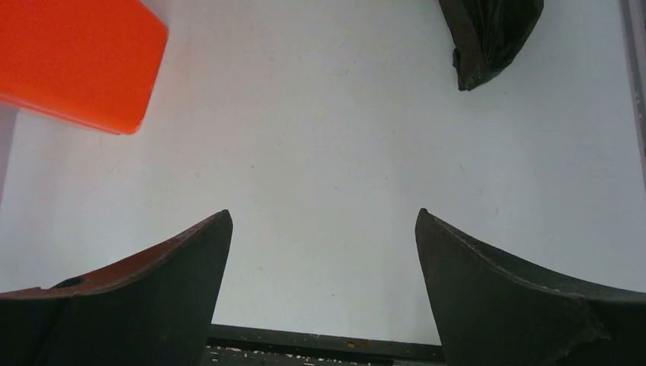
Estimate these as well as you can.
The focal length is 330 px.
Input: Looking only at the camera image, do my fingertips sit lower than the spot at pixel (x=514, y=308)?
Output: no
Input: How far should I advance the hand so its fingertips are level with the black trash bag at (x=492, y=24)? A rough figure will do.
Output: 33 centimeters
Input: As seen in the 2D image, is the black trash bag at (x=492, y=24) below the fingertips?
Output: no
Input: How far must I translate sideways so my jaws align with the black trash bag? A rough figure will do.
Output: right 21 centimeters
